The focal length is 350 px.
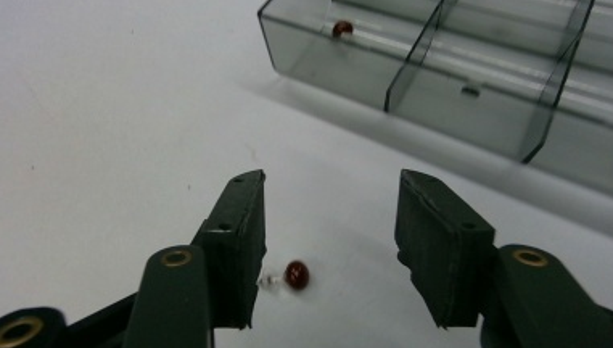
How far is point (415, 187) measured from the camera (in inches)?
3.48

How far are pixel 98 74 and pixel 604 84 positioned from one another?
0.871ft

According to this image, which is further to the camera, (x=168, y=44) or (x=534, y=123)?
(x=168, y=44)

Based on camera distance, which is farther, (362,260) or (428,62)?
(428,62)

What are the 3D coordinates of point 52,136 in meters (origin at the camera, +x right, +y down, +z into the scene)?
(-0.139, -0.021, 0.188)

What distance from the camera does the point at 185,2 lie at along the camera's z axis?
230 millimetres

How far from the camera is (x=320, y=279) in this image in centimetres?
13.7

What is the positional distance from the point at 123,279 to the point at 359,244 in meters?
0.10

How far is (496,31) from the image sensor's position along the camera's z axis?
18.1cm

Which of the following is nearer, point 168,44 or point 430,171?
point 430,171

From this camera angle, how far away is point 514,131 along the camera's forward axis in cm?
13.0

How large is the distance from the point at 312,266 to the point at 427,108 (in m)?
0.08

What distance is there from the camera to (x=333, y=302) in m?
0.13

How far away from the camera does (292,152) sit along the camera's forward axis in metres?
0.17

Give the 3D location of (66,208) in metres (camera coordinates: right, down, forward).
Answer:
(-0.115, 0.017, 0.166)

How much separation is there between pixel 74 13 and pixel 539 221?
30.2 centimetres

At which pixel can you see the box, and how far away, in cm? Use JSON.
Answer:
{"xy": [444, 78], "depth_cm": 12.1}

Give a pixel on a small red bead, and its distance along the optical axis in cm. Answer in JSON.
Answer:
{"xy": [296, 274], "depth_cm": 13.3}

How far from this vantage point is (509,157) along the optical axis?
0.487ft
